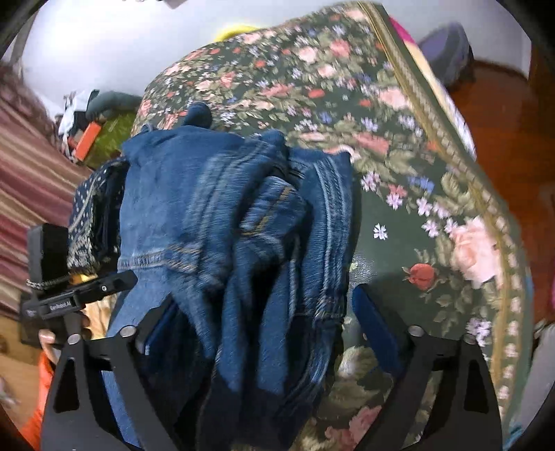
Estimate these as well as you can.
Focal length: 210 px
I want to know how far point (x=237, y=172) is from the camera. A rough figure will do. ~110 mm
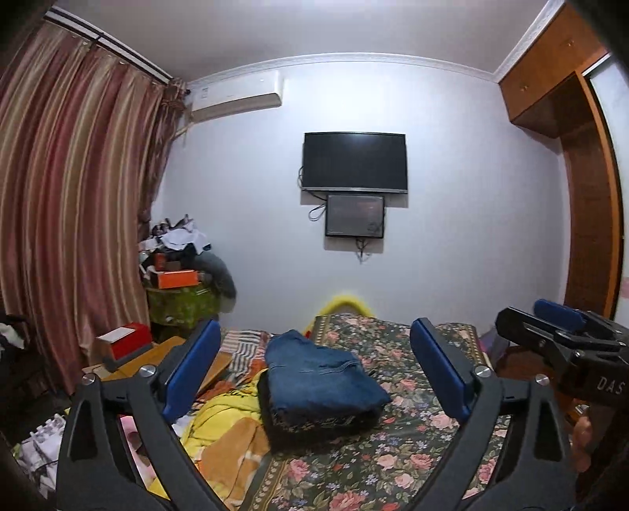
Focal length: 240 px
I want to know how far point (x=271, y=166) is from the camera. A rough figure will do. ~1673 mm
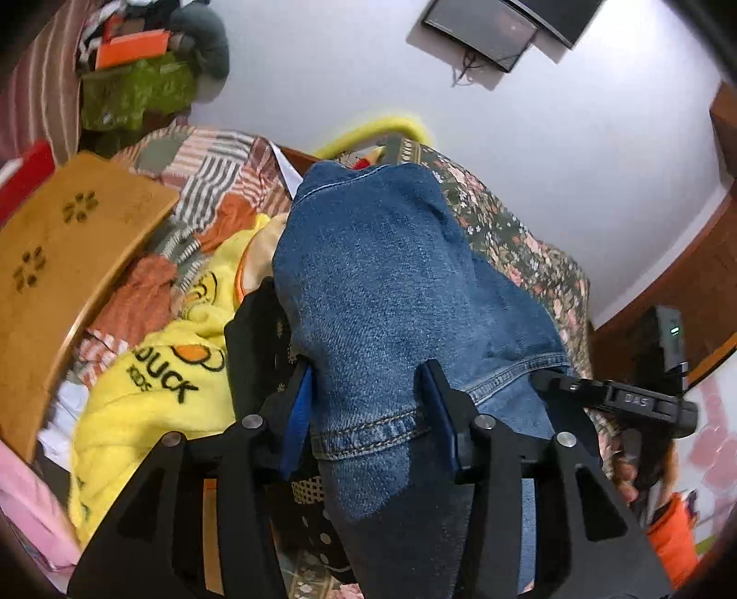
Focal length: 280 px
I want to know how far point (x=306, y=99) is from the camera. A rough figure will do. ~956 mm
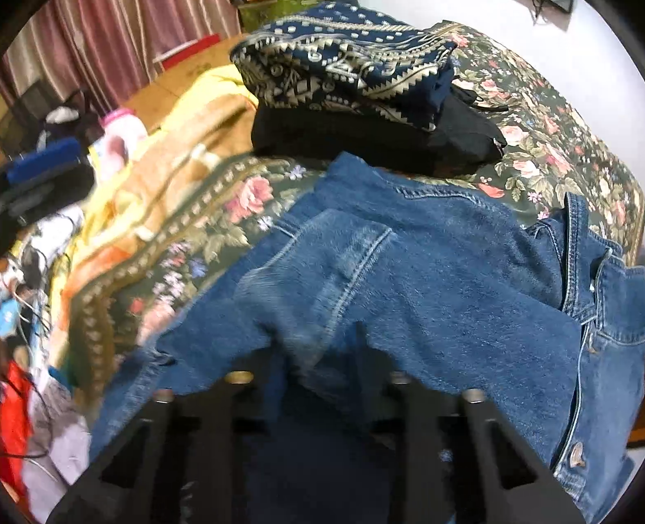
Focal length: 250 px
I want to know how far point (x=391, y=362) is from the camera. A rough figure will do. ~88 mm
